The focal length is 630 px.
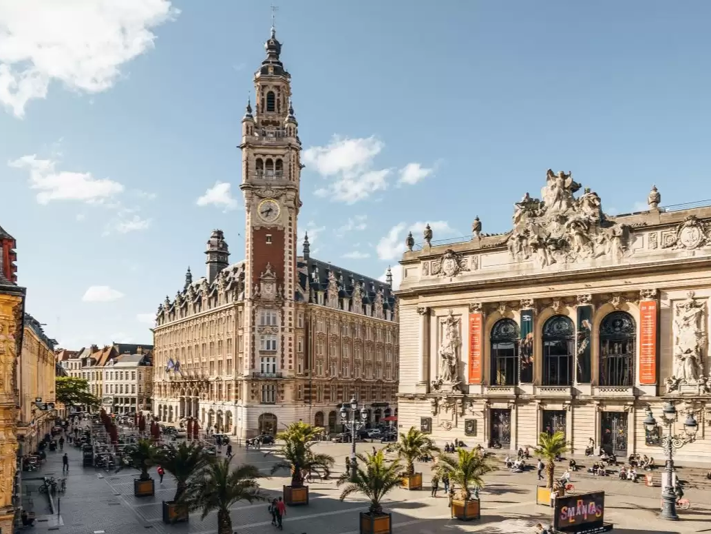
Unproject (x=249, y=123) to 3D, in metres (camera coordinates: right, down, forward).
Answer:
(-12.72, -17.41, 77.08)

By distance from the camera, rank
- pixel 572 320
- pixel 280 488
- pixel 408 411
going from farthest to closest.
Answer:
pixel 408 411, pixel 572 320, pixel 280 488

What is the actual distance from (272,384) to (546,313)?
37532 mm

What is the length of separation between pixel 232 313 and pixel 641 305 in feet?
167

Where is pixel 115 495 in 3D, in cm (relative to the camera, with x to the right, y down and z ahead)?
(-1442, 1380, 3886)

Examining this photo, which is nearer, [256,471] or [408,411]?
[256,471]

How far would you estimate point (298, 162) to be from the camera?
259 ft

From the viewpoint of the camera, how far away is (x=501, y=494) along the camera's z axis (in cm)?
3629

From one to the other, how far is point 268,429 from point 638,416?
4442cm

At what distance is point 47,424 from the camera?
74706 mm

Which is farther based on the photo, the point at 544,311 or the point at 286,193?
the point at 286,193

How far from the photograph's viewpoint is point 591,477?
40700 mm

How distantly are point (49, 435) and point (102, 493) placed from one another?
40229mm

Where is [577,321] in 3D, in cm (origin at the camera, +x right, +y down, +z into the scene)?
(1711, 418, 4715)

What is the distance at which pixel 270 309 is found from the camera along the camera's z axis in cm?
7533

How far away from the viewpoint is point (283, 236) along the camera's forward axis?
7611cm

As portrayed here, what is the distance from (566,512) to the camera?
24.6 metres

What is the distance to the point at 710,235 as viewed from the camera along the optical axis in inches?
1660

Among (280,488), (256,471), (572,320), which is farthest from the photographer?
(572,320)

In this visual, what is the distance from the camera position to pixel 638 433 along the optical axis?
1728 inches

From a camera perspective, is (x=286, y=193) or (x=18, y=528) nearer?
(x=18, y=528)

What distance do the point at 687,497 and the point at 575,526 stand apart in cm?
1515

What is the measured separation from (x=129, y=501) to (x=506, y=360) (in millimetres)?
30650
